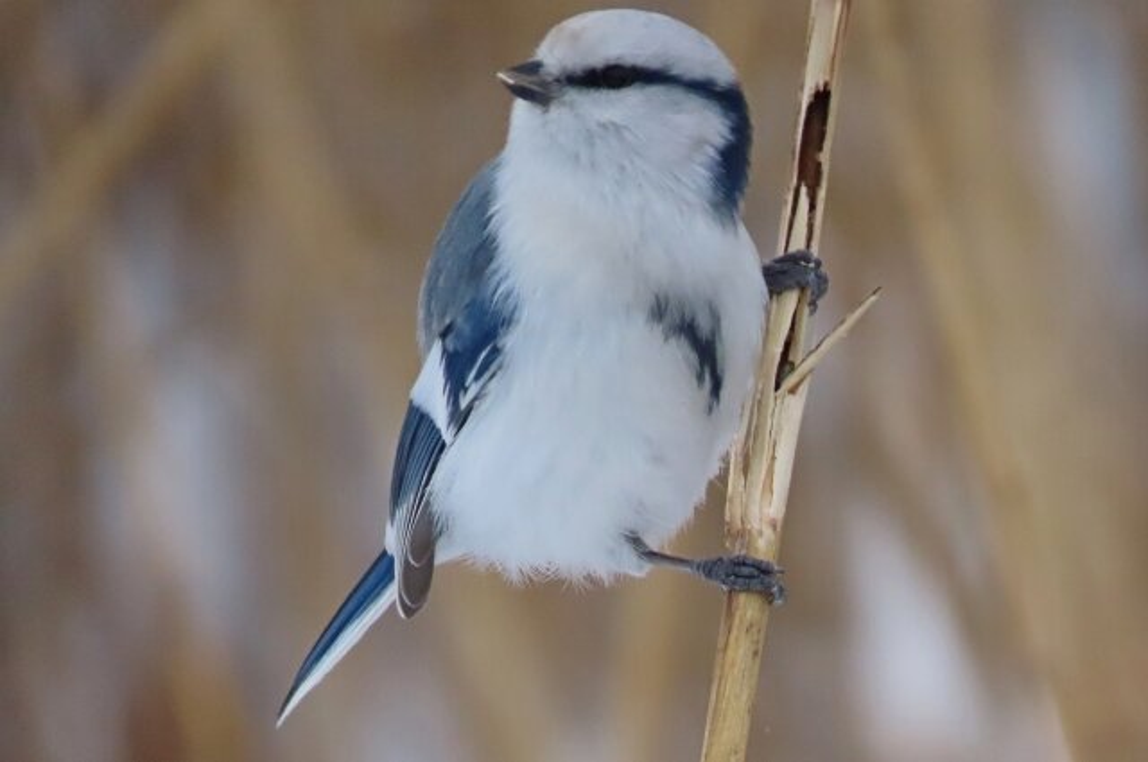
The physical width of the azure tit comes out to 49 mm.
